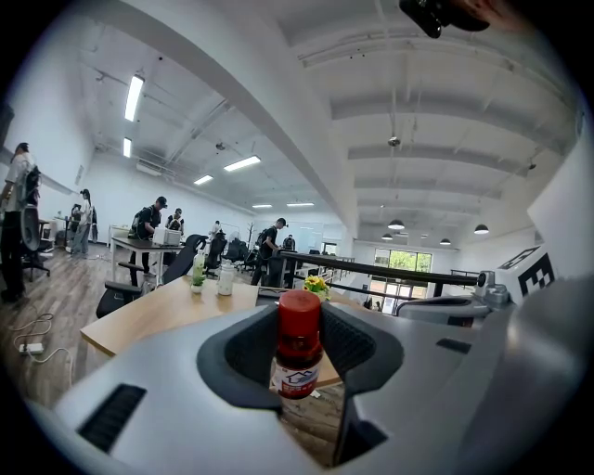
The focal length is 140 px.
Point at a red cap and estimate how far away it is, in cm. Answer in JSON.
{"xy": [298, 305], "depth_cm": 7.2}
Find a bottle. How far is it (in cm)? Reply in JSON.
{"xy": [300, 352], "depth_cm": 6.7}
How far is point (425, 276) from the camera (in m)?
0.828
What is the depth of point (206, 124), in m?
2.305
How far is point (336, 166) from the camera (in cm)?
271.5
